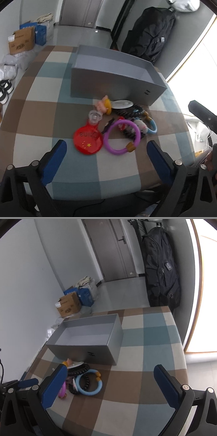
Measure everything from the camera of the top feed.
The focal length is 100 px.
The estimated distance from the grey box at <116, 83> to the red disc at <88, 140> is 9.8 centimetres.
By my estimate, the red disc at <88, 140> is 13.7 centimetres from the camera.
Going straight from the spot at pixel <147, 172> to the spot at pixel <128, 146> covers 6.3 centimetres.
The spot at pixel <102, 162> lies at roughly 13.0 centimetres from the camera.
Out of the grey box at <116, 83> and the spot at pixel <128, 146>, the one further from the camera is the grey box at <116, 83>.
From the lens, the spot at pixel <70, 104> is about 16.7 centimetres away.
In camera coordinates, the spot at pixel <103, 135> has a depth of 14.8 centimetres.
